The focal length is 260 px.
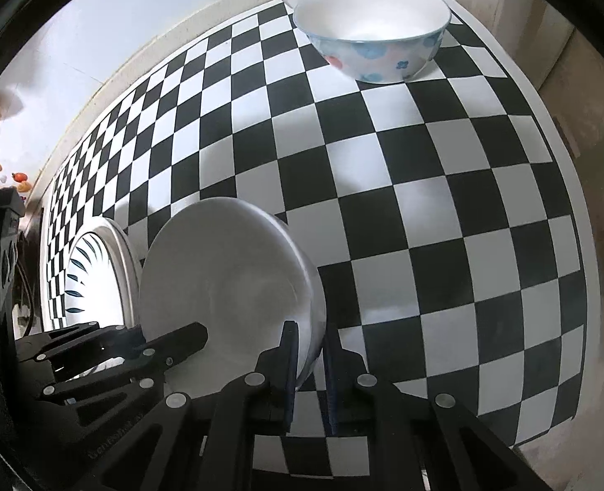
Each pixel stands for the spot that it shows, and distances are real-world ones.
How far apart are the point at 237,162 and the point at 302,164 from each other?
5.9cm

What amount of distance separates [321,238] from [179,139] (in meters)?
0.19

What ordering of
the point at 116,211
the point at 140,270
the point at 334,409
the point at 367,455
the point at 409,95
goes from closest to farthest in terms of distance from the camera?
the point at 334,409 → the point at 367,455 → the point at 409,95 → the point at 140,270 → the point at 116,211

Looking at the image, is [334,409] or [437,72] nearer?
[334,409]

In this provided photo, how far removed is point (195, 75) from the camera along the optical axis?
24.9cm

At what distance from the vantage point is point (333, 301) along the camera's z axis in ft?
0.55

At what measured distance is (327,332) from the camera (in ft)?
0.34

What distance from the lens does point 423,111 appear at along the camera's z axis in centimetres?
16.1

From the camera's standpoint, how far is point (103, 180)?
290 millimetres

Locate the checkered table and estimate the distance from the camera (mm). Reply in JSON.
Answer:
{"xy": [435, 215], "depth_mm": 152}

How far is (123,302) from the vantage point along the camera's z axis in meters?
0.18

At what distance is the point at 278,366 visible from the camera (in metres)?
0.08

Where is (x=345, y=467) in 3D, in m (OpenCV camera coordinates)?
(0.034, 0.177, 0.145)

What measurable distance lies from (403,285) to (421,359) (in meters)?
0.05

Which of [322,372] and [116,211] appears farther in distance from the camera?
[116,211]

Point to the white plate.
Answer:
(227, 290)

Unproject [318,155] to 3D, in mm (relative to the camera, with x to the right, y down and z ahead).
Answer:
(12, -68, 183)

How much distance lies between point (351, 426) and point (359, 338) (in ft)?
0.33

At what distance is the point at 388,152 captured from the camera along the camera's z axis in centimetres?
16.7
